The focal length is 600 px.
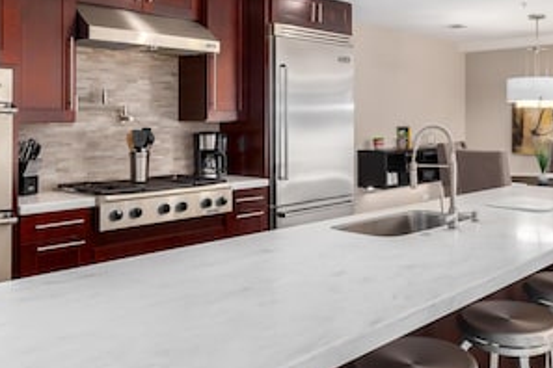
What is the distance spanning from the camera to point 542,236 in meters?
2.18

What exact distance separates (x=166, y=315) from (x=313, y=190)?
334 cm

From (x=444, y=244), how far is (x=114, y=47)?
2837mm

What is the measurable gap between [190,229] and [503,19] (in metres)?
3.61

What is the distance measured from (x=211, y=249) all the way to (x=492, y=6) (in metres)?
3.82

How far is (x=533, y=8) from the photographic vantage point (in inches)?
190

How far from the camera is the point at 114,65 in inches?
171

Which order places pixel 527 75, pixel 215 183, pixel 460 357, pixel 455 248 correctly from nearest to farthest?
pixel 460 357
pixel 455 248
pixel 215 183
pixel 527 75

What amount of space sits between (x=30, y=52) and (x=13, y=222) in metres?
0.96

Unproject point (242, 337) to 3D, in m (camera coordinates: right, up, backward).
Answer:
(-0.06, -0.31, -1.32)

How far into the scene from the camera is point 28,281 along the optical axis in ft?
5.98

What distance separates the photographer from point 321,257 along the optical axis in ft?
6.48

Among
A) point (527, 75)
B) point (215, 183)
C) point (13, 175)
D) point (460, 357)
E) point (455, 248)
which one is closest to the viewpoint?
point (460, 357)

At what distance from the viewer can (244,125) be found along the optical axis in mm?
4662

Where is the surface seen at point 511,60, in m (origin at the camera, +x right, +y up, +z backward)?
(2.96, 1.56, -7.09)

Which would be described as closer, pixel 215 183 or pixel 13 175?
pixel 13 175

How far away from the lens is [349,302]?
1507 millimetres

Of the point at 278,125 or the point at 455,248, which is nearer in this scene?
the point at 455,248

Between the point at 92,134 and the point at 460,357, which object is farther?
the point at 92,134

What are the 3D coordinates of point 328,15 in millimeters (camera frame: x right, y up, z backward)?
(424, 1379, -4789)

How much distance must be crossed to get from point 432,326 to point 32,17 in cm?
283

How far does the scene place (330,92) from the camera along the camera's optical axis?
4.81 metres

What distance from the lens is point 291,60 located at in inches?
178
